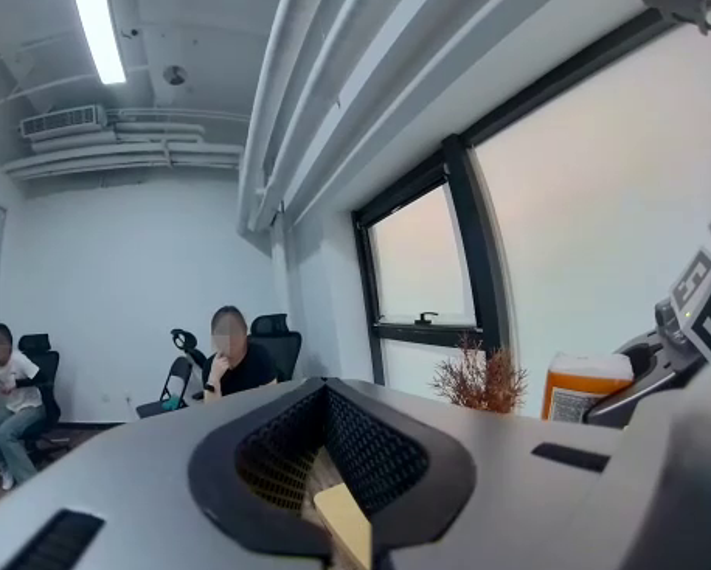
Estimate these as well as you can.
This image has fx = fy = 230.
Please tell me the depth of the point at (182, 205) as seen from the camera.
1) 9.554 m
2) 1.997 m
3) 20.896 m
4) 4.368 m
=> 2) 1.997 m
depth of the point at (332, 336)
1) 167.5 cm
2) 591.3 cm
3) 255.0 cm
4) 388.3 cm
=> 1) 167.5 cm
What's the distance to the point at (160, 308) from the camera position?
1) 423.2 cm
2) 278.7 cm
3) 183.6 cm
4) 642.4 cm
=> 3) 183.6 cm
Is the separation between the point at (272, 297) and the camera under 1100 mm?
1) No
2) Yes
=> 1) No
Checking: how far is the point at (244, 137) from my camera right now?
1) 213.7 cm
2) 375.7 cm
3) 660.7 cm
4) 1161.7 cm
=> 1) 213.7 cm
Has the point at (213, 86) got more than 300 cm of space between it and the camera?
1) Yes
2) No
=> 2) No
